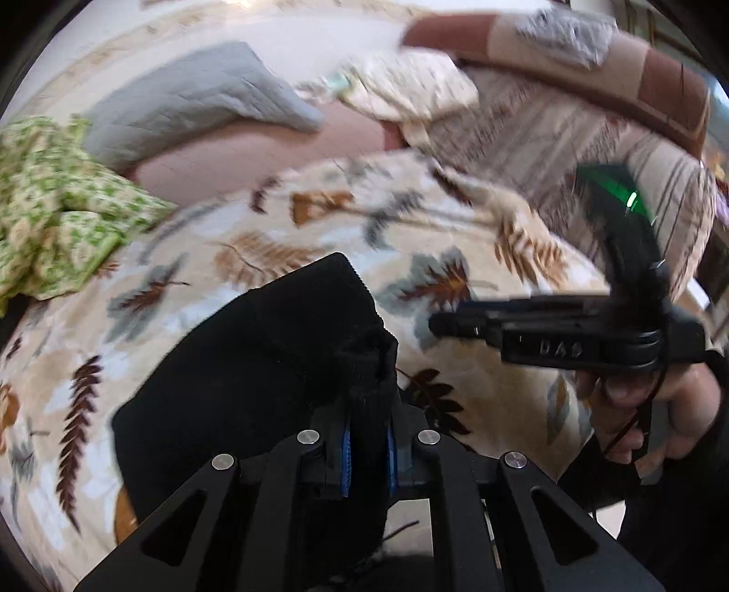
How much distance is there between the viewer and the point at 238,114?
1.541 ft

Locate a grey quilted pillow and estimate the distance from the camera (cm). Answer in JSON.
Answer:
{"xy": [201, 100], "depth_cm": 40.8}

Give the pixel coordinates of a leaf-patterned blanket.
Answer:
(283, 237)

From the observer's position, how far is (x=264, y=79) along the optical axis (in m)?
0.42

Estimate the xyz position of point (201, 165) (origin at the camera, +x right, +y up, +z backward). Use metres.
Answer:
(-0.401, 0.352, -0.528)

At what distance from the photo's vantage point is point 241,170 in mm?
575

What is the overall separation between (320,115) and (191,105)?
0.32m

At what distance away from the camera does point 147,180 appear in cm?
48.3

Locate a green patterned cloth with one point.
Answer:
[55,201]

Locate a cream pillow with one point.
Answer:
(410, 87)

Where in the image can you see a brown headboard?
(661,87)

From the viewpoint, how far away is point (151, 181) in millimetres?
488

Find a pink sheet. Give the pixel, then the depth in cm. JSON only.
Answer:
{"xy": [255, 146], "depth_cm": 55.0}

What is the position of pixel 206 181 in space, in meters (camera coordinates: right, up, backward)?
(-0.396, 0.318, -0.558)

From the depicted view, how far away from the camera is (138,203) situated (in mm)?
443

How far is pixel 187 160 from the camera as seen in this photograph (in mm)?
505

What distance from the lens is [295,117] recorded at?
525 millimetres
